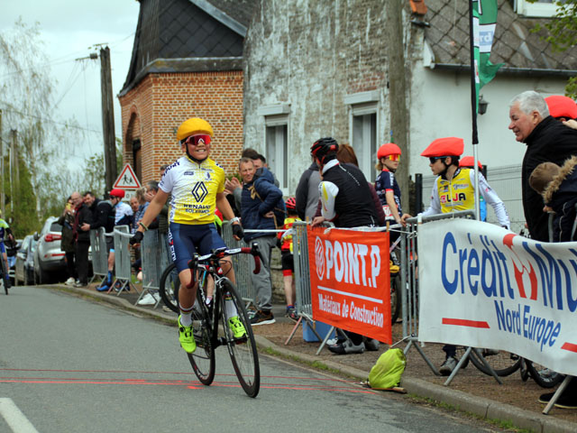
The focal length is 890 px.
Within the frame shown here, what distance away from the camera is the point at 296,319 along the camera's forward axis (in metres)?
11.3

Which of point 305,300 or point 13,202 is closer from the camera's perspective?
point 305,300

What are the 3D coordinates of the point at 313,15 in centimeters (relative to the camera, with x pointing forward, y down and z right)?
(2039, -458, 57)

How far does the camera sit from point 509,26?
717 inches

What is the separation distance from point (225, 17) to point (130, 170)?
23.9 feet

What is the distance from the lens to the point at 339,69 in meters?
19.5

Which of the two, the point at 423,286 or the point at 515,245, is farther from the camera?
the point at 423,286

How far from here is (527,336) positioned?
20.9 feet

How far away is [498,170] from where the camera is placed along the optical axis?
1532 cm

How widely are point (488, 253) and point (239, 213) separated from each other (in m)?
8.17

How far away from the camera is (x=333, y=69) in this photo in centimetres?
1972

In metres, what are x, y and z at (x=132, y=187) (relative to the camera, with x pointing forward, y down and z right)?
(22.91, -0.75, -3.99)

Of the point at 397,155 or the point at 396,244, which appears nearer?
the point at 396,244

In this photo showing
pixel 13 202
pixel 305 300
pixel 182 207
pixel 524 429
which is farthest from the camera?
pixel 13 202

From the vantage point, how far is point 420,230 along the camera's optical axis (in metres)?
7.57

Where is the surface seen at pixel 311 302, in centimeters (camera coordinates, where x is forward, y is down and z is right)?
(969, 93, 25)

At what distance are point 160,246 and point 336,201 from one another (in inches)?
257

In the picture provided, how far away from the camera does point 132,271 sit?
17.2 metres

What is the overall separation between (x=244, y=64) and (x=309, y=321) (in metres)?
14.4

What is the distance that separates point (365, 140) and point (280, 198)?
7.65m

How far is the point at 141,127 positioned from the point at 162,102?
2.09 m

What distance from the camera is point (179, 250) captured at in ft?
24.8

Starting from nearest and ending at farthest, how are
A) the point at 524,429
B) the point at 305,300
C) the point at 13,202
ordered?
the point at 524,429 → the point at 305,300 → the point at 13,202
